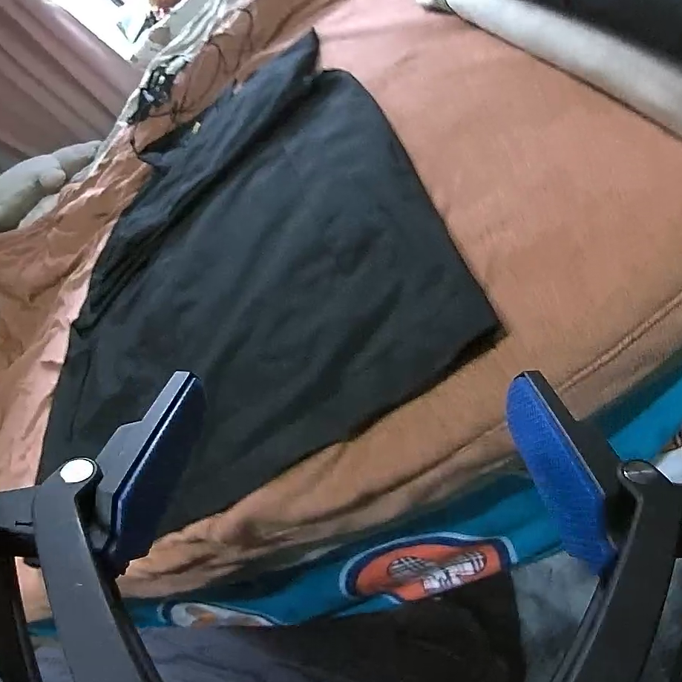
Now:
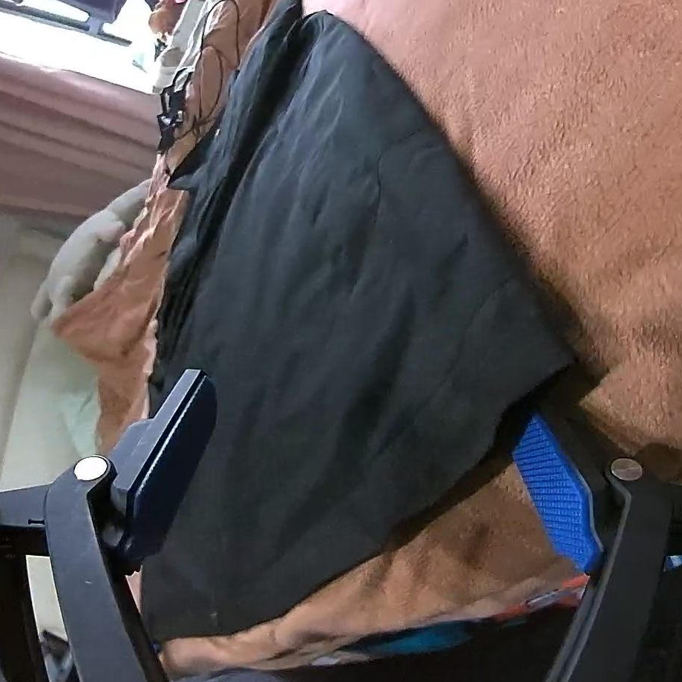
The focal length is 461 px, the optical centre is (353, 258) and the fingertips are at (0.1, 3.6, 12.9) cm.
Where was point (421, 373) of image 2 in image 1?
[401, 328]
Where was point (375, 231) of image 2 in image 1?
[377, 245]
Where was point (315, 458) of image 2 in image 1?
[299, 377]
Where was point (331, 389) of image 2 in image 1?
[321, 340]
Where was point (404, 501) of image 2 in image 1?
[374, 401]
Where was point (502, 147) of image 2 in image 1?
[467, 220]
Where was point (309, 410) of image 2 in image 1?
[298, 346]
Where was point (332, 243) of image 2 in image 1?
[341, 247]
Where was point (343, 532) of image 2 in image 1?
[316, 430]
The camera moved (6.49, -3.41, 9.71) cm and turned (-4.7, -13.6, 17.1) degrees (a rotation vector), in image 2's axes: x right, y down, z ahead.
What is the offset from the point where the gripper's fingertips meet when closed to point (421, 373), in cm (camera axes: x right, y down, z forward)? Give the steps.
In image 1: (401, 328)
Lens distortion: small
With the camera's turn undone = (401, 328) rotated by (4.7, 13.6, -17.1) degrees = (528, 258)
Disparity in y = 258 - 373 = -115 px
Pixels from centre = 258 - 258 = 0 px
Depth = (focal length * move down - pixels from centre * move ahead) / disparity = (461 * (-3.41) - 0 * 9.71) / (-115) = (-1572.01 - 0) / (-115) = -1572.01 / (-115) = 13.7 cm
Right of the camera = (x - centre x) * depth / focal length = (421 - 353) * 13.7 / 461 = 2.0 cm
Down from the camera = (y - centre y) * depth / focal length = (373 - 258) * 13.7 / 461 = 3.4 cm
From the fingertips = (right, down, depth) - fingertips = (2.0, 3.4, 13.7) - (0.1, 3.6, 12.9) = (1.9, -0.2, 0.8) cm
Is that point where the fingertips would close? maybe
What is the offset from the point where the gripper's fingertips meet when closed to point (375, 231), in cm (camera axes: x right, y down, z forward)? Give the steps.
In image 1: (377, 245)
Lens distortion: small
With the camera's turn undone = (377, 245) rotated by (4.7, 13.6, -17.1) degrees = (478, 182)
Disparity in x = 478 - 375 = 103 px
Pixels from centre = 478 - 353 = 125 px
Depth = (focal length * move right - pixels from centre * move ahead) / disparity = (461 * 6.49 - 125 * 9.71) / 103 = (2991.89 - 1213.75) / 103 = 1778.14 / 103 = 17.3 cm
Right of the camera = (x - centre x) * depth / focal length = (375 - 353) * 17.3 / 461 = 0.8 cm
Down from the camera = (y - centre y) * depth / focal length = (231 - 258) * 17.3 / 461 = -1.0 cm
From the fingertips = (right, down, depth) - fingertips = (0.8, -1.0, 17.3) - (0.1, 3.6, 12.9) = (0.7, -4.6, 4.4) cm
Is that point where the fingertips would close? no
